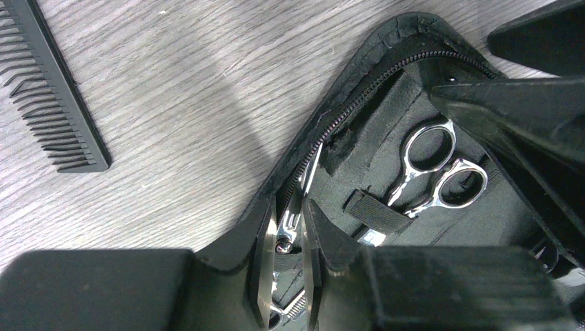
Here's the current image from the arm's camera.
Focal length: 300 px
the black comb depth along approach from the fingertips (centimeters): 1.3
the black comb offset from gripper (L/R) (centimeters): left by 9.3
